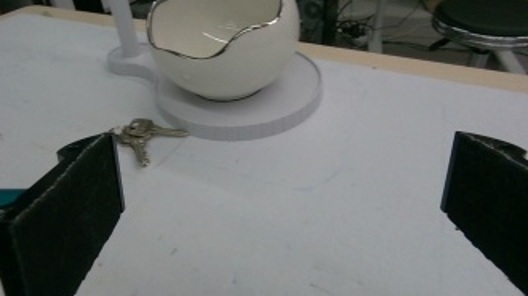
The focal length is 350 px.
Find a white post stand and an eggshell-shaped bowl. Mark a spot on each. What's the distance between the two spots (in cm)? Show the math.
White post stand: at (130, 60), depth ~ 39.7 cm
Eggshell-shaped bowl: at (223, 24), depth ~ 35.7 cm
Difference in the image plane ~ 11.2 cm
Depth difference = 39.7 - 35.7 = 4.0 cm
Total distance = sqrt(difference in the image plane**2 + depth difference**2) = sqrt(11.2**2 + 4.0**2) = 11.9 cm
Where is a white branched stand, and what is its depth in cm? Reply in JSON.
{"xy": [255, 117], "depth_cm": 29.9}
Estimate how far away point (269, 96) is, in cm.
32.3
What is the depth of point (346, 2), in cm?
212.4
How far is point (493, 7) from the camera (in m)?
0.989
